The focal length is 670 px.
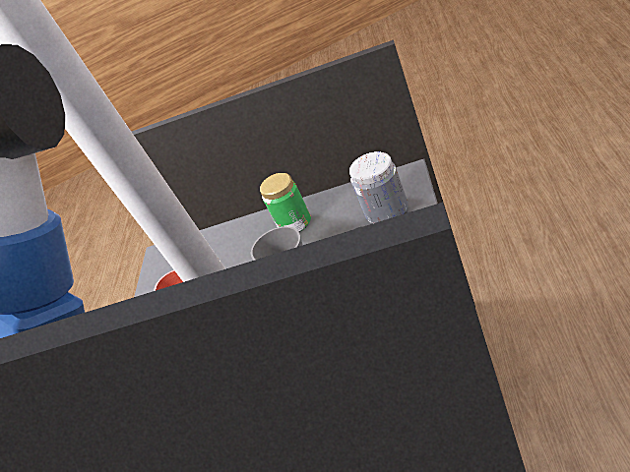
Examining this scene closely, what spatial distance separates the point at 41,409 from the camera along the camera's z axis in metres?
0.369

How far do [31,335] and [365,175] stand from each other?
78.7 centimetres

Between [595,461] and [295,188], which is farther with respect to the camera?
[595,461]

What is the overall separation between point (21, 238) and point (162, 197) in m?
0.290

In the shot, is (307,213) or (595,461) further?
(595,461)

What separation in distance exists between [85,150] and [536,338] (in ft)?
4.338

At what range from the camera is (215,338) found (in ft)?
1.112

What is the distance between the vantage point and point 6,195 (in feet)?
1.335

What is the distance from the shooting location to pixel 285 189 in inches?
45.79

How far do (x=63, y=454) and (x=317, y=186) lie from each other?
1185mm

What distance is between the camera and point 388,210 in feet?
3.688

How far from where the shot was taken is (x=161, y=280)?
112.7 centimetres

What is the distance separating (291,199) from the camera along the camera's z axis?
1.175m

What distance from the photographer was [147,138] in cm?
145.4

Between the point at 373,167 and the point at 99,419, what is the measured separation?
2.574 ft

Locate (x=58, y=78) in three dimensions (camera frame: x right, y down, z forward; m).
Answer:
(-0.221, -0.136, 0.592)

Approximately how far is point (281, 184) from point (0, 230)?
774 millimetres

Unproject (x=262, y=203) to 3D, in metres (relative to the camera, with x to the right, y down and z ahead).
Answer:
(-0.122, -0.077, 1.571)

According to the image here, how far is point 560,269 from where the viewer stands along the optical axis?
5.910ft

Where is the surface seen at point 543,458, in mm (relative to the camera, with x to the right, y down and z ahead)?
(494, 482, 1433)
